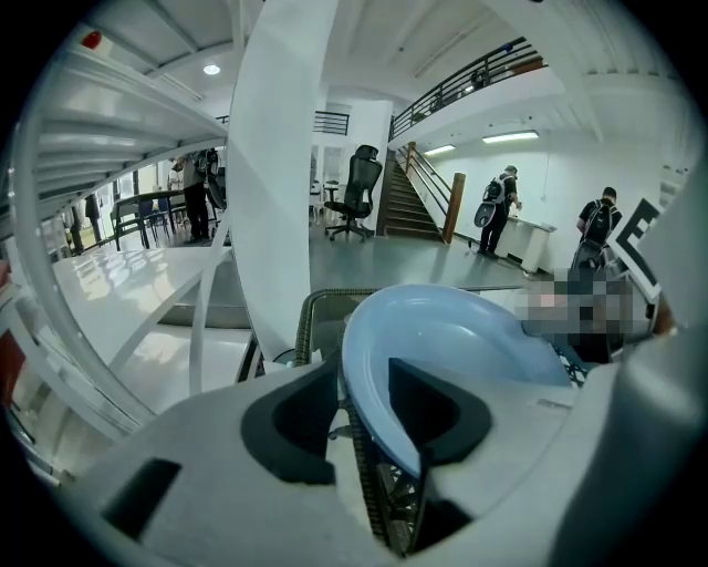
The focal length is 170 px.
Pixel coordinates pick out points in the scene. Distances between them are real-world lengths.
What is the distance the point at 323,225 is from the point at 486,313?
2930 mm

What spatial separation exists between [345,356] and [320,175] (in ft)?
20.719

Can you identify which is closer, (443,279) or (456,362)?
(456,362)

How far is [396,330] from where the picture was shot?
149mm

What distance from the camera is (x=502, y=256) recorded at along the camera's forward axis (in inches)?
95.99

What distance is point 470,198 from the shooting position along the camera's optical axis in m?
3.388

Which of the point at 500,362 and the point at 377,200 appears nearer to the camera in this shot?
the point at 500,362

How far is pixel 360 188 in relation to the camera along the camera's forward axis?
180.3 cm

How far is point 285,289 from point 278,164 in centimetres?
37.7

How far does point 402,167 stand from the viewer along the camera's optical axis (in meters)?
4.220

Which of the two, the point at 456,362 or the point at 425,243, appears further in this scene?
the point at 425,243

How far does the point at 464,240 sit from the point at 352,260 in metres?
3.110

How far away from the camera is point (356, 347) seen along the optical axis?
0.449ft

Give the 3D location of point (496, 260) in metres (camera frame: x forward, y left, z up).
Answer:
(2.227, -2.182, 0.301)

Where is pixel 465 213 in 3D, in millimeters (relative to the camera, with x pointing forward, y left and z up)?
(3634, -2652, 1679)

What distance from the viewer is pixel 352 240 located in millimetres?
2079

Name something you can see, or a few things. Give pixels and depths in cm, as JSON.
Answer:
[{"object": "white pillar", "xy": [277, 166], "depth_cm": 36.0}, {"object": "blue plate", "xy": [466, 331], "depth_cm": 15.9}]

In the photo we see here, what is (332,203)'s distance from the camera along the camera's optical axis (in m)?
1.910
